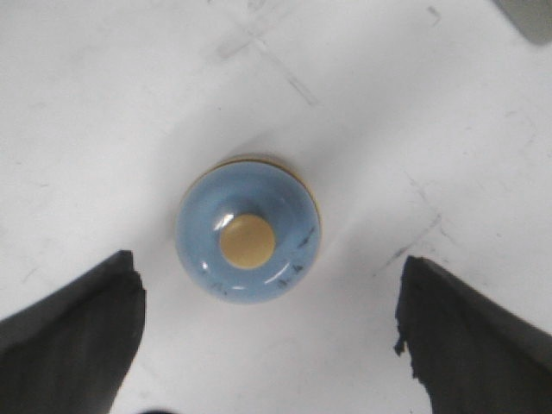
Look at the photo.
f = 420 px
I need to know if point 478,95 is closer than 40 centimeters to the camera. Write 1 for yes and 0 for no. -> 1
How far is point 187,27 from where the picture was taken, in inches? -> 7.4
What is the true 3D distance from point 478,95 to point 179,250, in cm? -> 15.0
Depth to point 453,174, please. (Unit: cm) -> 19.7
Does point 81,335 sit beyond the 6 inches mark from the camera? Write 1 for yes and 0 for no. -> 0
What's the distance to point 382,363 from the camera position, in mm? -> 195
